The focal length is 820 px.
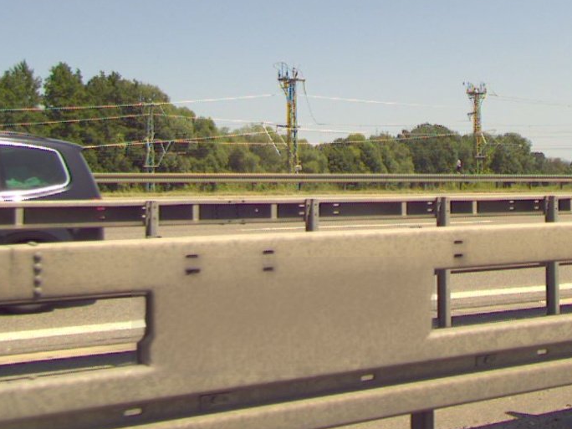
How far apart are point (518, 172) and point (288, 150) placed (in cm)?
2606

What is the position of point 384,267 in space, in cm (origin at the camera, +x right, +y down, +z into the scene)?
(44, 22, 368)

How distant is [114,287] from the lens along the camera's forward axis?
3.04 m

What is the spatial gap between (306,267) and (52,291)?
1.04 meters

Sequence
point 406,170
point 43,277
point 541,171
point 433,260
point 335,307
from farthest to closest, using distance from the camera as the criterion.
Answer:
point 541,171, point 406,170, point 335,307, point 433,260, point 43,277

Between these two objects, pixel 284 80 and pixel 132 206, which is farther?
pixel 284 80

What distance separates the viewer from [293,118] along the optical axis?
6050cm

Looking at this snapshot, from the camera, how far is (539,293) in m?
9.20

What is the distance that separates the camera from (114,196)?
5.88m

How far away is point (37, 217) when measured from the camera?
5.66m

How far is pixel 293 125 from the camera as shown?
6039 centimetres

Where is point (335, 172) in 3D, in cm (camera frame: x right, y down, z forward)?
(194, -156, 3180)

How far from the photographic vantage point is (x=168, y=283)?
3.07m

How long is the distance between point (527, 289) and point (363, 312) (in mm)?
2403

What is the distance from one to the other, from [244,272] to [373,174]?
96.9 ft

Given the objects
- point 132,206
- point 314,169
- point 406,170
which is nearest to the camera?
point 132,206

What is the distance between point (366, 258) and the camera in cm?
359

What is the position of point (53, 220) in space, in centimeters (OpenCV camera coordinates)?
(-156, 4, 559)

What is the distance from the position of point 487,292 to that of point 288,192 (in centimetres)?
367

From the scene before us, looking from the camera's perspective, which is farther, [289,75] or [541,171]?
[289,75]

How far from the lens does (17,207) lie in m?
5.64

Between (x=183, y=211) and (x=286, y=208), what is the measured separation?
35.8 inches

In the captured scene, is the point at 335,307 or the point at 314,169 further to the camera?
the point at 314,169
